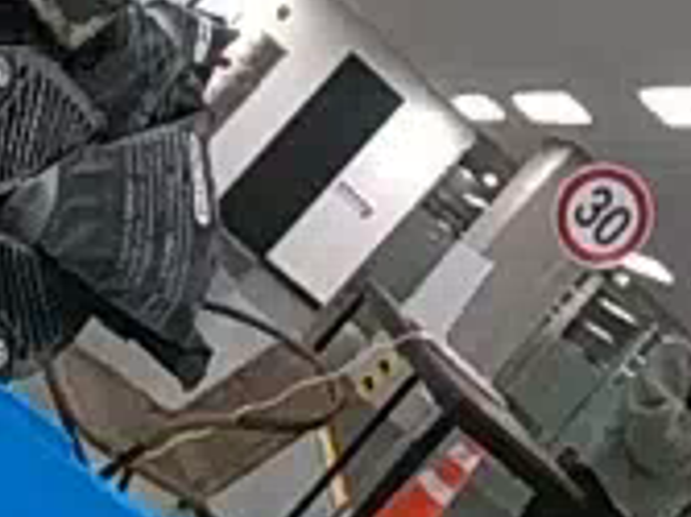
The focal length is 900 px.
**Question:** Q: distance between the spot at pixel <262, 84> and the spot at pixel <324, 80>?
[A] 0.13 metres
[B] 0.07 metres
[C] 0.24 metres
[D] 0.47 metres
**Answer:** D

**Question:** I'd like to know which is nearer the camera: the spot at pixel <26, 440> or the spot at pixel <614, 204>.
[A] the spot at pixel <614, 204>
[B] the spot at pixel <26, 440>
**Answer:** B

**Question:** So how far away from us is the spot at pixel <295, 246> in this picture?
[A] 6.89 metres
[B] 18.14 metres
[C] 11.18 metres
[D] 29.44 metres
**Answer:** A

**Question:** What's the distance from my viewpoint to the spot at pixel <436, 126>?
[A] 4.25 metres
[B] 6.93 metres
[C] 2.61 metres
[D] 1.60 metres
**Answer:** B

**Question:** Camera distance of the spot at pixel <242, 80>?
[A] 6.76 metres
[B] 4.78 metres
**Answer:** A

